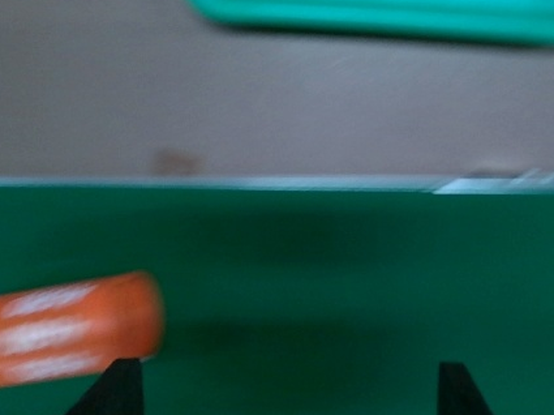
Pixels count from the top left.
to line up with the gripper, the orange cylinder at pixel (x=33, y=336) should go in the frame to the right.
The photo shows the green tray at pixel (x=320, y=299), relative to the orange cylinder at pixel (x=33, y=336), on the right.
